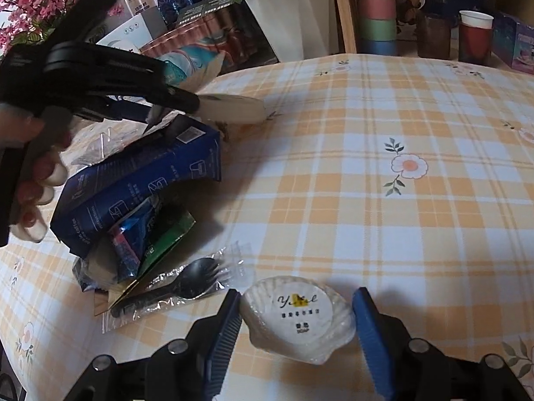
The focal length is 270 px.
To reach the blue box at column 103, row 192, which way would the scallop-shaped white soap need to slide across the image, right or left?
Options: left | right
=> left
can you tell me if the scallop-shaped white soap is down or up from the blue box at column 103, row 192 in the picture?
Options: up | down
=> down
